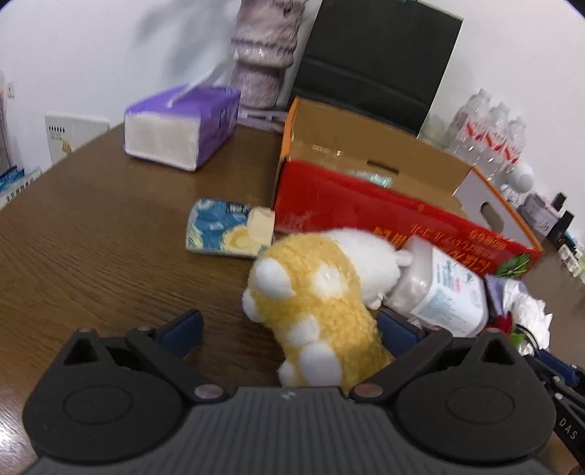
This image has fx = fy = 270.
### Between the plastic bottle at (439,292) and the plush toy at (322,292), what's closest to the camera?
the plush toy

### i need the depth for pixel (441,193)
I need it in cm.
42.2 cm

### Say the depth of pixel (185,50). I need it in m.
0.522 m

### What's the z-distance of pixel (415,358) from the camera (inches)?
2.9 in

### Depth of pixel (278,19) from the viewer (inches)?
14.4 in

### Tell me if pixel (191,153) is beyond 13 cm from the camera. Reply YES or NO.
YES

